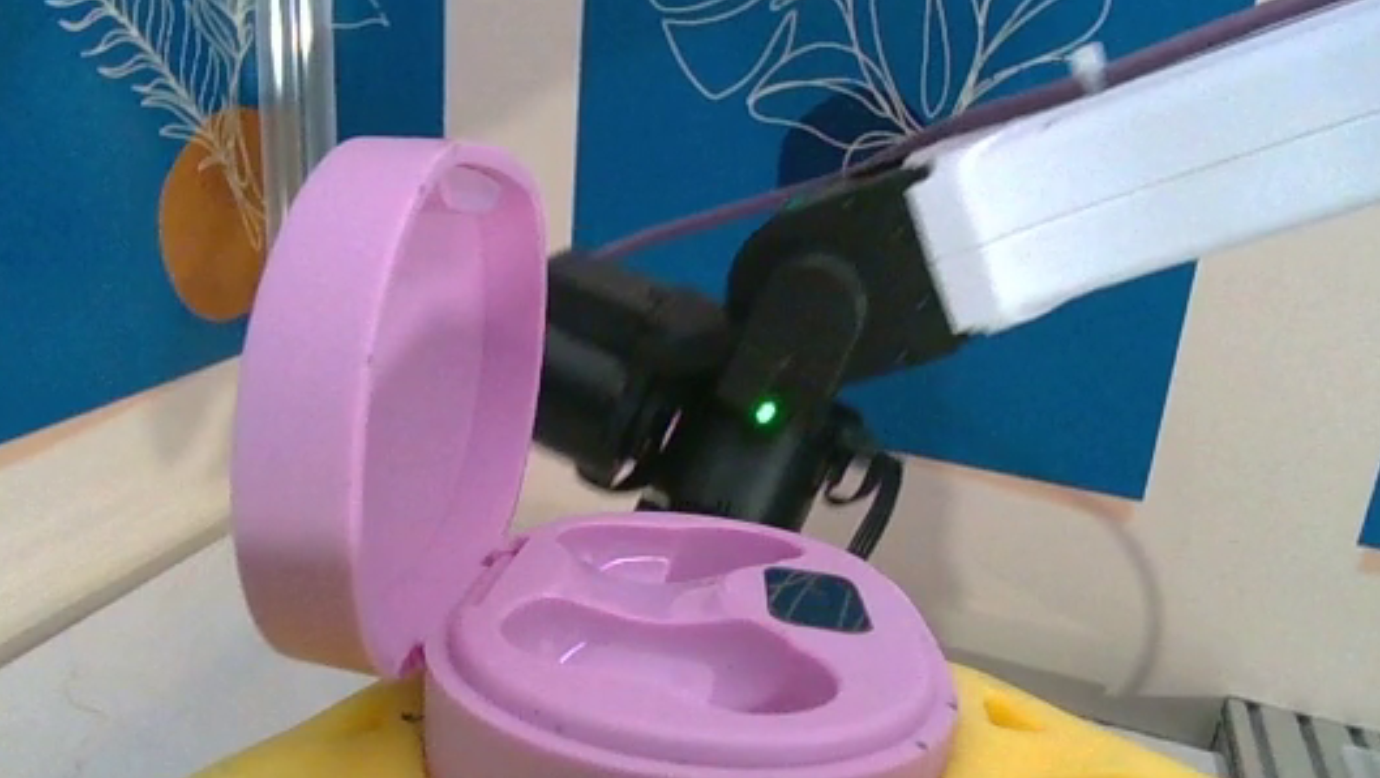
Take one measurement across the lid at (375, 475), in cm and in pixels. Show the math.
Actual span: about 4.0 cm
Edges: (350, 668), (420, 142)
Span in the image = sqrt((420 - 350)^2 + (668 - 142)^2) = 531 px
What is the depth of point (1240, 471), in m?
0.638
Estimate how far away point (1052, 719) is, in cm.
8.0
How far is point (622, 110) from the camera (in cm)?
72.3
